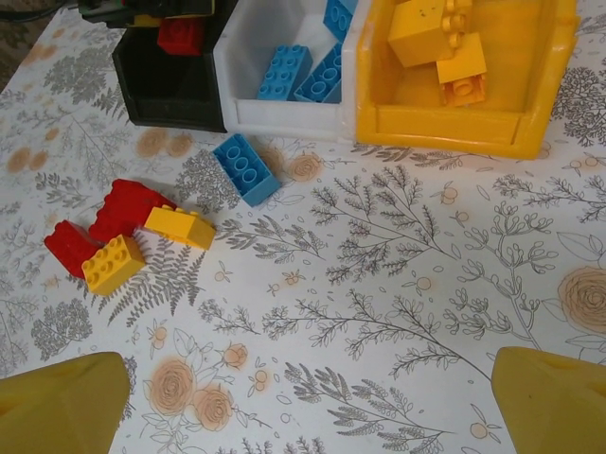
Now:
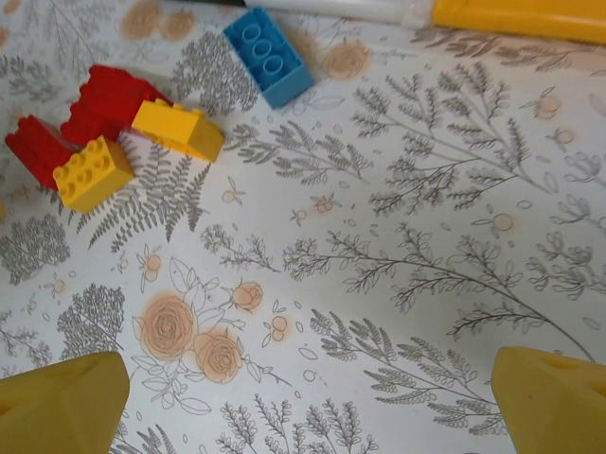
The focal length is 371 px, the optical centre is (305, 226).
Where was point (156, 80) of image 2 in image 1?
[163, 188]
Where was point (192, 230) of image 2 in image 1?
[191, 304]
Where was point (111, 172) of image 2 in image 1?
[127, 262]
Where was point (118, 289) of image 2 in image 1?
[132, 358]
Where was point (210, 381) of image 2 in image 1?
[207, 430]
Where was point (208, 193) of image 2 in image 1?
[204, 274]
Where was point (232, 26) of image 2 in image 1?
[219, 148]
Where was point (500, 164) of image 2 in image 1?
[419, 239]
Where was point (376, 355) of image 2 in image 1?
[336, 396]
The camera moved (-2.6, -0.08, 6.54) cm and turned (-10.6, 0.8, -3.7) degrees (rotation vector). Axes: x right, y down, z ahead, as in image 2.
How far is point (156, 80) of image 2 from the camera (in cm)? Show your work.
In image 1: (163, 188)
Lens distortion: small
Corrected for the turn = (163, 188) rotated by (10.6, -0.8, 3.7) degrees = (156, 106)
Parallax in y = 106 - 80 = 26 px
Pixels from centre = 106 - 226 = -120 px
Depth = (focal length * move down - pixels from centre * move ahead) / parallax = (371 * (-0.08) - (-120) * 6.54) / 26 = (-29.68 - (-784.8)) / 26 = 755.12 / 26 = 29.0 cm
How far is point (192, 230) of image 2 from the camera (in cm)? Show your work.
In image 1: (191, 304)
Lens distortion: small
Corrected for the turn = (191, 304) rotated by (10.6, -0.8, 3.7) degrees = (185, 227)
Parallax in x = 185 - 192 = -7 px, too small to triangulate
Depth by eye ~ 24.1 cm
